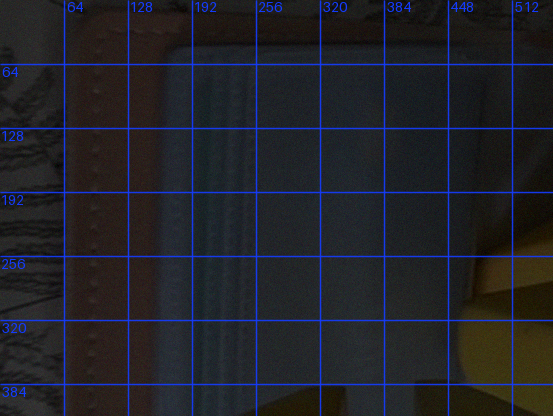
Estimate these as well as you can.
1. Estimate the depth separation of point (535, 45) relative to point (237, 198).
42 mm
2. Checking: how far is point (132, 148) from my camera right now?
122 mm
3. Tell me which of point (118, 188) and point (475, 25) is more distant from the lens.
point (475, 25)
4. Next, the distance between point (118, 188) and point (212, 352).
32 mm
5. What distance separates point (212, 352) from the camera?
135 mm
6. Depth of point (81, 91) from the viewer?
121 mm
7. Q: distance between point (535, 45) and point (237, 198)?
85 mm
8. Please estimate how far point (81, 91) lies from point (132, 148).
11 mm
